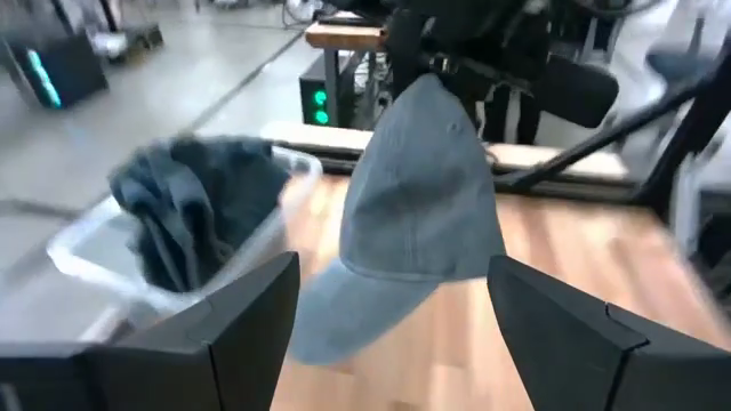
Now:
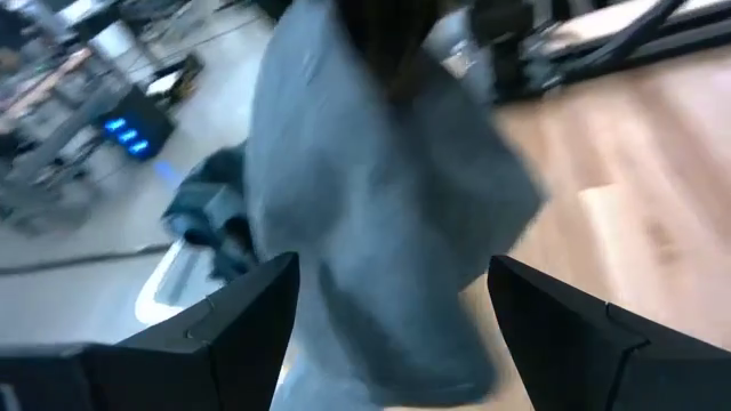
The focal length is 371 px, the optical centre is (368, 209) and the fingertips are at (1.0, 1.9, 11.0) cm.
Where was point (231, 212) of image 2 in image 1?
[191, 195]
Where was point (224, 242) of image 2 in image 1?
[169, 220]
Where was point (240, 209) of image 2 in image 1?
[199, 194]
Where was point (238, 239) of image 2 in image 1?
[189, 220]
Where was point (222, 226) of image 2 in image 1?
[179, 205]
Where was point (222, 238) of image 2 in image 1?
[173, 215]
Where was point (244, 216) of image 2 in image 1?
[202, 201]
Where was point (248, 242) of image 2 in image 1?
[195, 226]
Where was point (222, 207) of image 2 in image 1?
[182, 187]
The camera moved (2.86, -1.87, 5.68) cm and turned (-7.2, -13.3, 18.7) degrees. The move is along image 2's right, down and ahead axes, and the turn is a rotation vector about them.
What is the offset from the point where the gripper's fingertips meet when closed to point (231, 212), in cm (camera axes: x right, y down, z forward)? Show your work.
Match in image 1: (191, 195)
Lens distortion: small
With the camera's turn undone = (191, 195) rotated by (7.2, 13.3, -18.7) degrees = (283, 192)
Parallax in x = 283 − 231 = 52 px
Pixels from centre = 283 − 368 = -85 px
Depth = (focal length × move right − pixels from centre × move ahead) / parallax = (371 × 2.86 − (-85) × 5.68) / 52 = (1061.06 − (-482.8)) / 52 = 1543.86 / 52 = 29.7 cm
Right of the camera = (x − centre x) × depth / focal length = (231 − 368) × 29.7 / 371 = -11.0 cm
Down from the camera = (y − centre y) × depth / focal length = (212 − 209) × 29.7 / 371 = 0.2 cm
From the fingertips = (right, down, depth) − fingertips = (-11.0, 0.2, 29.7) − (1.0, 1.9, 11.0) = (-12.0, -1.7, 18.7) cm
Is that point where the fingertips would close? no
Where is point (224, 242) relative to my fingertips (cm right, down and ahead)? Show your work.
Match in image 1: (169, 220)
Lens distortion: small
With the camera's turn undone = (169, 220) rotated by (7.2, 13.3, -18.7) degrees = (274, 219)
Parallax in x = 274 − 224 = 50 px
Pixels from centre = 274 − 368 = -94 px
Depth = (focal length × move right − pixels from centre × move ahead) / parallax = (371 × 2.86 − (-94) × 5.68) / 50 = (1061.06 − (-533.92)) / 50 = 1594.98 / 50 = 31.9 cm
Right of the camera = (x − centre x) × depth / focal length = (224 − 368) × 31.9 / 371 = -12.4 cm
Down from the camera = (y − centre y) × depth / focal length = (242 − 209) × 31.9 / 371 = 2.8 cm
From the fingertips = (right, down, depth) − fingertips = (-12.4, 2.8, 31.9) − (1.0, 1.9, 11.0) = (-13.4, 0.9, 20.9) cm
Is that point where the fingertips would close? no
